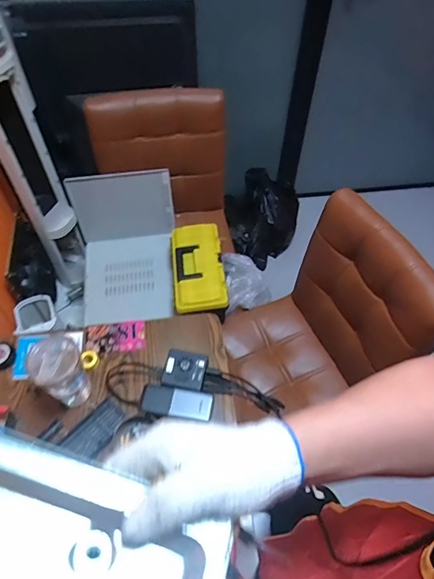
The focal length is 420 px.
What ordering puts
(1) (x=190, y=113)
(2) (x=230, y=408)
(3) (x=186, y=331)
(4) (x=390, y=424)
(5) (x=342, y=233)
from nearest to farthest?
(4) (x=390, y=424) → (2) (x=230, y=408) → (3) (x=186, y=331) → (5) (x=342, y=233) → (1) (x=190, y=113)

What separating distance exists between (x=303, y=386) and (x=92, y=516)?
0.921 m

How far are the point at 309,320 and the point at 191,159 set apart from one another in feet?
2.050

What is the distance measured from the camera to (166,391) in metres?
0.752

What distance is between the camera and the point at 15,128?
1.320m

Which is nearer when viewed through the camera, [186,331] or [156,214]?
[186,331]

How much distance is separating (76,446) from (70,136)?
133.6 cm

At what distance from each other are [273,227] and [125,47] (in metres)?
0.891

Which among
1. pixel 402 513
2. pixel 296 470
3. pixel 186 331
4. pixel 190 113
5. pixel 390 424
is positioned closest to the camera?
pixel 296 470

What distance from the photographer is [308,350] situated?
119.2cm

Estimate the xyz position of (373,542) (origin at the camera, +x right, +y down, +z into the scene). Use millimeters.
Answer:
(172, 278, 459)

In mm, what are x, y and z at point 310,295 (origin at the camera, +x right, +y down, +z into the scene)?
(256, 17, 1150)

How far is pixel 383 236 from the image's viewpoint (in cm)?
87.6

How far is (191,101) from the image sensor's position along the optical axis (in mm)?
1200

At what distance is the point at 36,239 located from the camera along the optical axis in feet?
5.430

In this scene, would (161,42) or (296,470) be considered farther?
(161,42)

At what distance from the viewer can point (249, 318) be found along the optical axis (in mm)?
1237

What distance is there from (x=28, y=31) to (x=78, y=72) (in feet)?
0.627

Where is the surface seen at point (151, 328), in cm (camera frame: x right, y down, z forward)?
(-13.7, 8.2, 87.8)

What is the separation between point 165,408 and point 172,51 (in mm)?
1219

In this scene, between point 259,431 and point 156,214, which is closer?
point 259,431

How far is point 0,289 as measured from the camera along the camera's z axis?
1428 mm

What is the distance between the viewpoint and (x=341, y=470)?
33.6 cm
